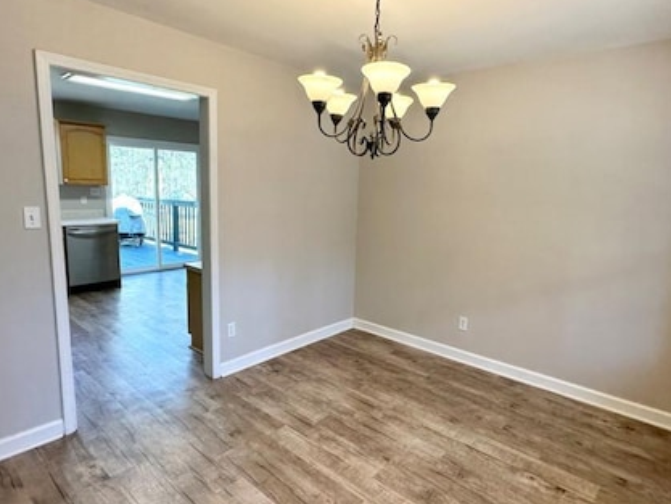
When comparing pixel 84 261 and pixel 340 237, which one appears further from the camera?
pixel 84 261

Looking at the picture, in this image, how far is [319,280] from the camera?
13.3 feet

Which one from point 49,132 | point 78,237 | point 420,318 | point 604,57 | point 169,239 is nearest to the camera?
point 49,132

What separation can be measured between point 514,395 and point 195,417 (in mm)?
2298

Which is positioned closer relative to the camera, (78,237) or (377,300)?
(377,300)

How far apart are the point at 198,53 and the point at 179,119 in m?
4.65

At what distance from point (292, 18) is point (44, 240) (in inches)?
74.6

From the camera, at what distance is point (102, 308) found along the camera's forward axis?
5002mm

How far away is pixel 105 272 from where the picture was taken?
19.3 feet

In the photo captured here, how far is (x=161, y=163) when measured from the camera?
6979 mm

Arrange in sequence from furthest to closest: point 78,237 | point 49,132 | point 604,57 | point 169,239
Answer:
point 169,239, point 78,237, point 604,57, point 49,132

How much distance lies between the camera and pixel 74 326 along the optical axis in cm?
436

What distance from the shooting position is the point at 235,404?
2.89m

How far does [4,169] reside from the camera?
215cm

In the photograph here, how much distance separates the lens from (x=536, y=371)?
3215mm

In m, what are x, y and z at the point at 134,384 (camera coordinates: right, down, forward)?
(-1.51, 1.00, 3.16)

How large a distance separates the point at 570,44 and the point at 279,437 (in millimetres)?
3137

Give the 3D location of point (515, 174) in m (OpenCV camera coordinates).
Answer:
(1.42, -0.61, 3.16)

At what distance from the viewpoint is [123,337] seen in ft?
13.4

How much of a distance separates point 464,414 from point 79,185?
601cm

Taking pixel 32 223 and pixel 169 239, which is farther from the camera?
pixel 169 239

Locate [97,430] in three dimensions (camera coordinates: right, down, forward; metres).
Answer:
(-1.46, 1.10, 2.58)

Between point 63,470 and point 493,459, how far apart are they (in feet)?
7.73
